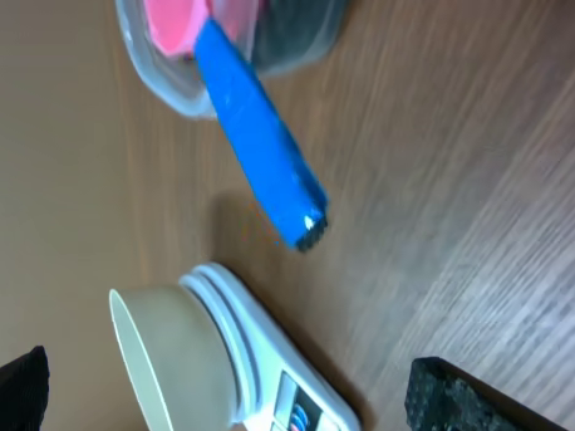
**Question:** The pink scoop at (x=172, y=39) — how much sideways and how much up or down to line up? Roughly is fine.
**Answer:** 25 mm to the left, 71 mm up

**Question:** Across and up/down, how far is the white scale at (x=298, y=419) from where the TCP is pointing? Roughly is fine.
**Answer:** 45 mm to the right, 177 mm down

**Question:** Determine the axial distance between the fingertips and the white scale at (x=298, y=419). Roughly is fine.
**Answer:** About 137 mm

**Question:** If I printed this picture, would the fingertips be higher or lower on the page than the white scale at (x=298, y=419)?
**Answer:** Higher

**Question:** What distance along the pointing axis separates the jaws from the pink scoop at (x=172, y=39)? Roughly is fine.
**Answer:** About 106 mm

